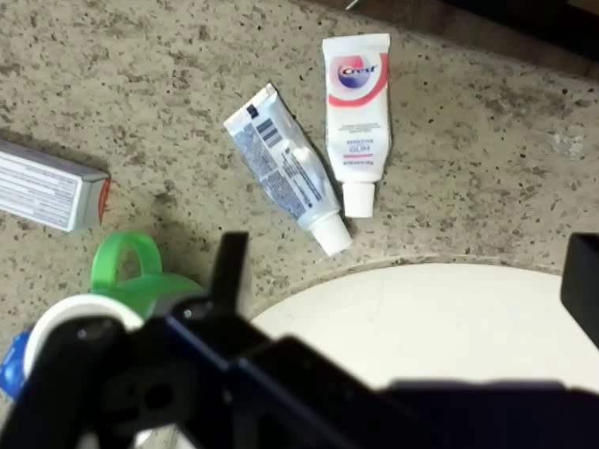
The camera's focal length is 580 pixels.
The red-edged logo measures 31 mm across.
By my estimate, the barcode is 333 mm from the camera.
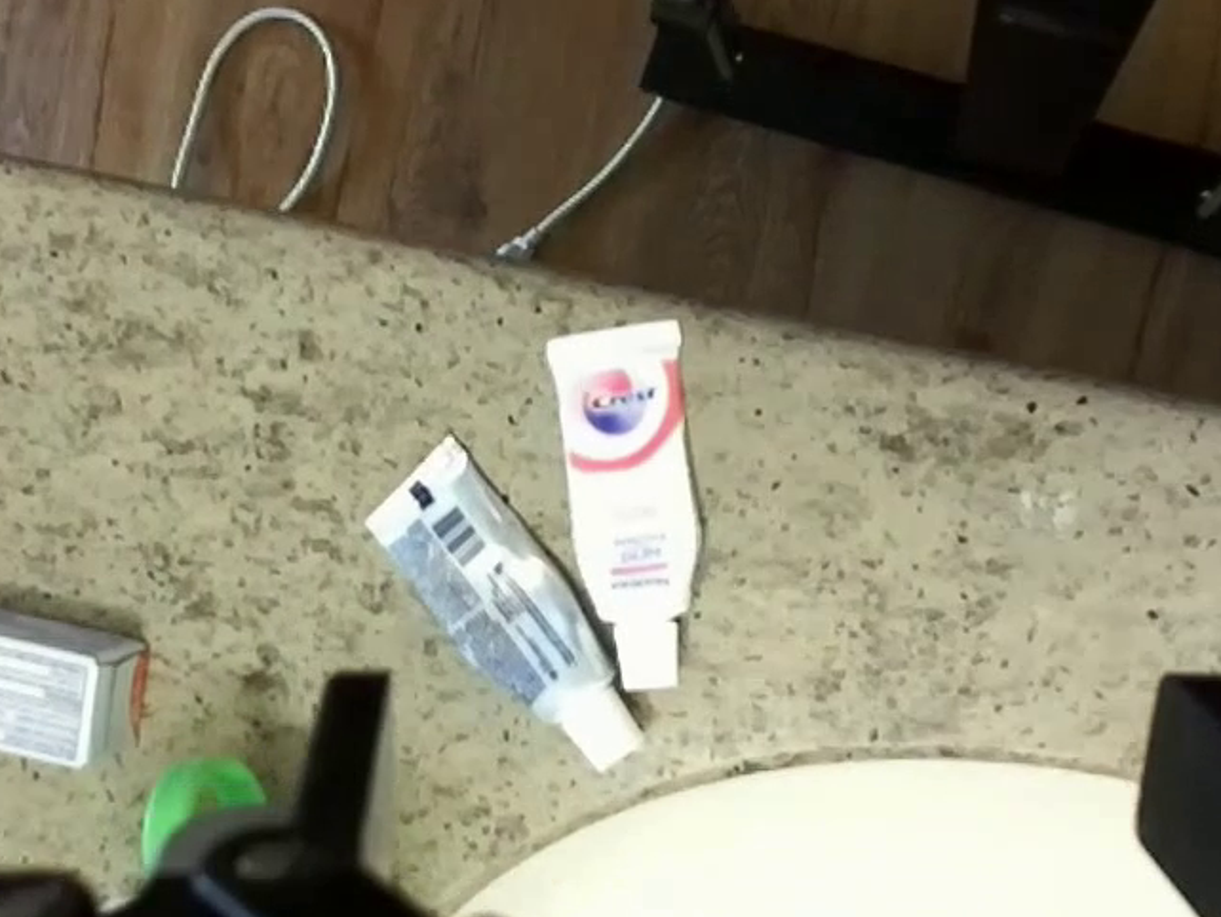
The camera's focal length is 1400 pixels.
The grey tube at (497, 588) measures 38 mm across.
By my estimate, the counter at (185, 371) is 424 mm from the camera.
